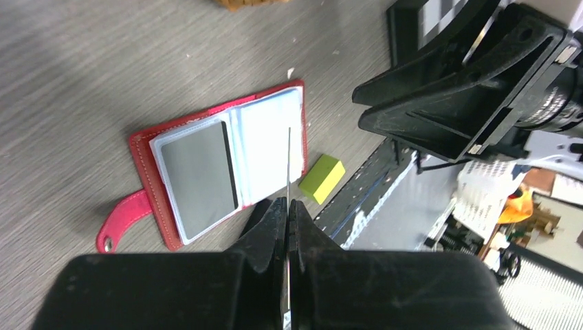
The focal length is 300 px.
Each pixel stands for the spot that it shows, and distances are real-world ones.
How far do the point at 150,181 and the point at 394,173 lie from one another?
0.410 metres

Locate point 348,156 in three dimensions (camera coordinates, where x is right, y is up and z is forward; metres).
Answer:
(0.076, 0.012, 0.391)

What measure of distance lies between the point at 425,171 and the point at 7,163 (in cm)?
63.3

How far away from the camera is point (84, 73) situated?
162 mm

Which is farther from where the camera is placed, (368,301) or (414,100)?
(414,100)

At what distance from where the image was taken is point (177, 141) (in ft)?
0.662

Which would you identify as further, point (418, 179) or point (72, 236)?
point (418, 179)

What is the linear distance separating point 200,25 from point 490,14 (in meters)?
0.205

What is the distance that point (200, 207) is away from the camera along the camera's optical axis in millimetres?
237

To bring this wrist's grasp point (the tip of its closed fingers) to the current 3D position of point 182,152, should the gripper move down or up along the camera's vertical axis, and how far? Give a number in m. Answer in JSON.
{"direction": "up", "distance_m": 0.027}

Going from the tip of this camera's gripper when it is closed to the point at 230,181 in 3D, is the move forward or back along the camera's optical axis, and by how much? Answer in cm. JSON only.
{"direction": "forward", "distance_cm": 10.2}

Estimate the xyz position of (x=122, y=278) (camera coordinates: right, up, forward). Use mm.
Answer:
(-18, -12, 32)

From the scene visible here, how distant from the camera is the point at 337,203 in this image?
0.414 metres

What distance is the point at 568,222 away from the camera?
459.8cm

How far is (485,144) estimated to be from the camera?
0.722ft

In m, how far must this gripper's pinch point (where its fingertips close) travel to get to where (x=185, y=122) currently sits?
0.104

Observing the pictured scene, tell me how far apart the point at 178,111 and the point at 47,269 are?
129 mm

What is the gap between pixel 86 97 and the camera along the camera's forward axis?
0.166m

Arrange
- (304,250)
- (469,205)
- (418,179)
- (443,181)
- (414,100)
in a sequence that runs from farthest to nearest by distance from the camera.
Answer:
1. (469,205)
2. (443,181)
3. (418,179)
4. (414,100)
5. (304,250)

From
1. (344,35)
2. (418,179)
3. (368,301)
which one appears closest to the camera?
(368,301)

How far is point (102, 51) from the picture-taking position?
0.164 m

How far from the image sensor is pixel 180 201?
22.1 centimetres

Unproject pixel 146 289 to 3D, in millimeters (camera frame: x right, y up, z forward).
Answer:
(-15, -13, 31)

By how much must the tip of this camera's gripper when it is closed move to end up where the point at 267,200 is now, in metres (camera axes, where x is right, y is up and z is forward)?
(-0.020, -0.016, 0.148)

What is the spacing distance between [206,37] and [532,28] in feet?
0.656

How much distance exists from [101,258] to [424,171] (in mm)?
658

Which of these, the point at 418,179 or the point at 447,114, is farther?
the point at 418,179
